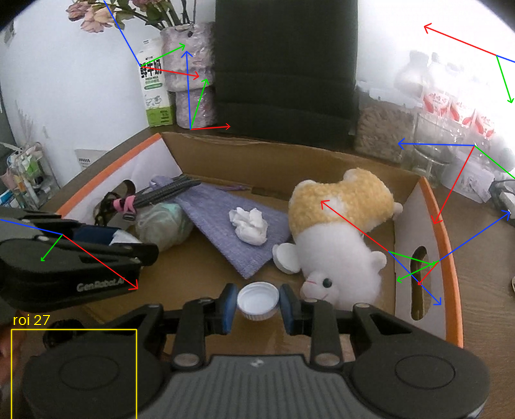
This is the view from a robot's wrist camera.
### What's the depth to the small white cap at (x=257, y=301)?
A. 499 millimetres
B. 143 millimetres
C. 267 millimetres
B.

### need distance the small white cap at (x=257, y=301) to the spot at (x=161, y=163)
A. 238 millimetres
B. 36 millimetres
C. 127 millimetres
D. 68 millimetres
A.

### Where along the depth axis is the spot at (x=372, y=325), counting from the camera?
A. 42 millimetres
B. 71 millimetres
B.

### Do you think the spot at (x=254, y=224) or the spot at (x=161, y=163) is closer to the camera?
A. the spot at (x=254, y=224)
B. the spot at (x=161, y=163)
A.

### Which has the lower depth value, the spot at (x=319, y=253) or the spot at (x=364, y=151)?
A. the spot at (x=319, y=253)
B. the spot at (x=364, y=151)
A.

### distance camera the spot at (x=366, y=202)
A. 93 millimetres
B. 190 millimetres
B.

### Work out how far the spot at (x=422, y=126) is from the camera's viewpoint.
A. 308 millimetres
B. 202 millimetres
A.

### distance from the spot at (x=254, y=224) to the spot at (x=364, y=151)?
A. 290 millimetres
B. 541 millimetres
A.

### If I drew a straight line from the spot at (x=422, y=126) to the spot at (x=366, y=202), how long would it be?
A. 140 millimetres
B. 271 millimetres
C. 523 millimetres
B.

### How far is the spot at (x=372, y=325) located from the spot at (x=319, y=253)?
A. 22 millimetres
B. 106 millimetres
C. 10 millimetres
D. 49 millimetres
B.

